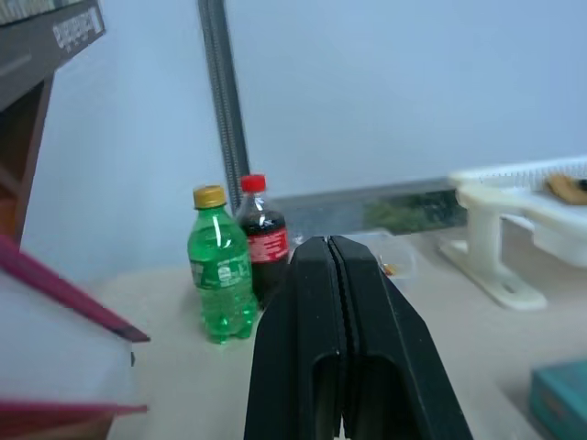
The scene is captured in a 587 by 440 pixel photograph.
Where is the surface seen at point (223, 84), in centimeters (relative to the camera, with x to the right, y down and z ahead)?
(-12.8, -24.6, 65.2)

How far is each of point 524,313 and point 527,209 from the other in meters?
0.107

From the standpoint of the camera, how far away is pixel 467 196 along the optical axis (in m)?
0.454

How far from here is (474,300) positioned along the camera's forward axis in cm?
40.4

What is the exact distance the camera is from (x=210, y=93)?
0.653 metres

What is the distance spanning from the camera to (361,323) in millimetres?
63

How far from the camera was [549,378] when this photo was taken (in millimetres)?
242

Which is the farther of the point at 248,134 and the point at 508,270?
the point at 248,134

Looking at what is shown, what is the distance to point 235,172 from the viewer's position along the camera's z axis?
2.247 feet

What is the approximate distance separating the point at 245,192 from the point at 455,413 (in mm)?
353

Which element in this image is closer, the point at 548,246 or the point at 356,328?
the point at 356,328

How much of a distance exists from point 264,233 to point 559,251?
0.935 feet

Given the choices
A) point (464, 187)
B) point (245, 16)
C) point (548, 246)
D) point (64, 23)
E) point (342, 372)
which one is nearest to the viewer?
point (342, 372)

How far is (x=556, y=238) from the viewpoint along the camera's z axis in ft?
1.101

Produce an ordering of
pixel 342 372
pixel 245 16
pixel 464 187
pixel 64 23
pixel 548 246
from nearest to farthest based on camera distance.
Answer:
pixel 342 372 → pixel 64 23 → pixel 548 246 → pixel 464 187 → pixel 245 16

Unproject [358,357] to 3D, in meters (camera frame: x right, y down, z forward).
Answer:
(0.011, 0.023, 0.060)

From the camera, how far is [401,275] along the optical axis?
0.454 m

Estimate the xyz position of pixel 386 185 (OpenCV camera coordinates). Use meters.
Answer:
(0.186, -0.072, 0.735)

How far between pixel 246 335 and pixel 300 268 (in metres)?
0.316

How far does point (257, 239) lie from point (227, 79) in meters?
0.395

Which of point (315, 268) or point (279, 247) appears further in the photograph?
point (279, 247)

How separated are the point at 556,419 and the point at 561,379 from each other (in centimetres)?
2.6

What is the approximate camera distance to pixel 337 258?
0.079m
